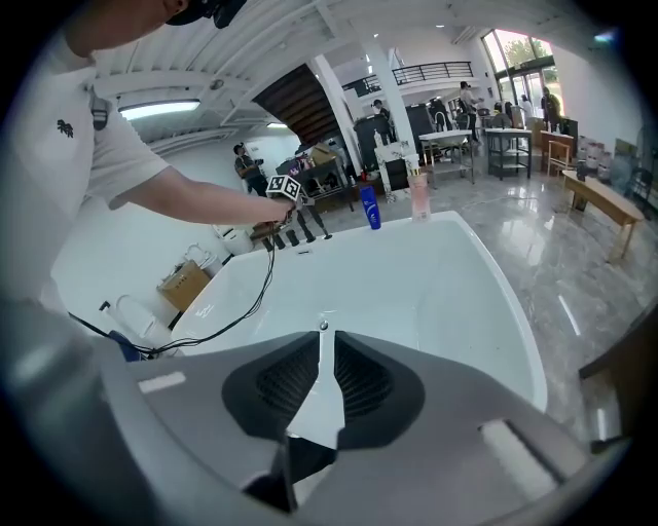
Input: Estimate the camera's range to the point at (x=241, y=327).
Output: Roughly 97.1 cm from the viewpoint.
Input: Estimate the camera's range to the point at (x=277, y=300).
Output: Roughly 104.4 cm from the viewpoint.
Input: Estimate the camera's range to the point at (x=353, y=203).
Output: Roughly 267.4 cm from the viewpoint.
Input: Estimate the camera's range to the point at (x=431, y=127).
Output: Roughly 185.7 cm from the viewpoint.
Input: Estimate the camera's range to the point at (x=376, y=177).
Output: Roughly 238.4 cm from the viewpoint.
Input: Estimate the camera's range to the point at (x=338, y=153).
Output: Roughly 279.1 cm from the viewpoint.
